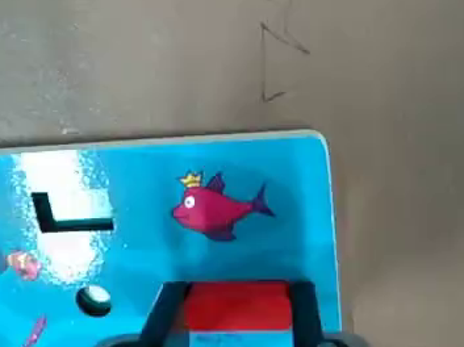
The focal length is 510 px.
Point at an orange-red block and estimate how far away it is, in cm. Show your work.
Position in the image: (238, 308)
Edges: (236, 281), (236, 331)
Apparent size = 331 - 281 = 50 px
Actual size ≈ 1.5 cm
Depth = focal length × actual size / apparent size = 510 × 1.5 / 50 = 15.3 cm
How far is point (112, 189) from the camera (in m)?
0.157
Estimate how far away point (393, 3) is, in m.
0.136
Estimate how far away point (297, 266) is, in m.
0.158
